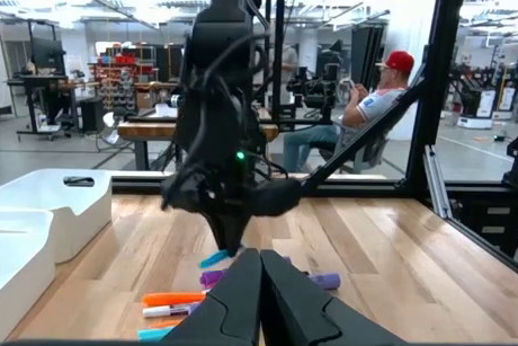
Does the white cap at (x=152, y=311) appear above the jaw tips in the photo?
No.
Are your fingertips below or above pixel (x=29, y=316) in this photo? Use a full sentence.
The fingertips appear above pixel (x=29, y=316) in the photo.
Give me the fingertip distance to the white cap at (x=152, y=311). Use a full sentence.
Measured from the fingertips, the white cap at (x=152, y=311) is 31.1cm away.
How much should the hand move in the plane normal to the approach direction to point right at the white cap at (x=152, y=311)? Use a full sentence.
The alignment correction needed for the white cap at (x=152, y=311) in the tool frame is 9.5cm left and 18.4cm down.
